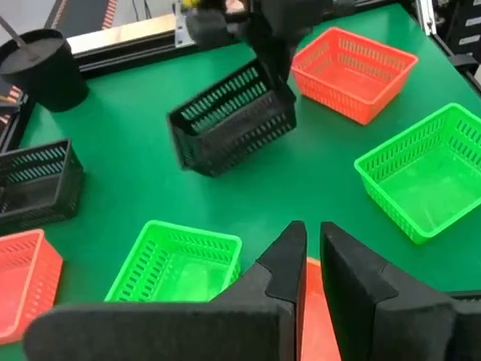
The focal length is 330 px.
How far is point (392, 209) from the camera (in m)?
0.344
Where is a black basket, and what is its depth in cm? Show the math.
Pixel: (238, 114)
Endpoints: (177, 155), (287, 85)
Size in the image = √((287 − 177)² + (155 − 85)²) = 130 px
Real size ≈ 16.2 cm
Depth = focal length × real size ÷ size in the image = 330 × 16.2 ÷ 130 = 41.1 cm
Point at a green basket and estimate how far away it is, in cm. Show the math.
Pixel: (181, 266)
Endpoints: (125, 261), (237, 261)
Size in the image = 237 − 125 = 112 px
Real size ≈ 12.0 cm
Depth = focal length × real size ÷ size in the image = 330 × 12.0 ÷ 112 = 35.4 cm
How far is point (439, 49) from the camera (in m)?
0.543
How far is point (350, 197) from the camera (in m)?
0.404
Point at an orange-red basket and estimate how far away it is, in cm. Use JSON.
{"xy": [351, 71], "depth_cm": 53.5}
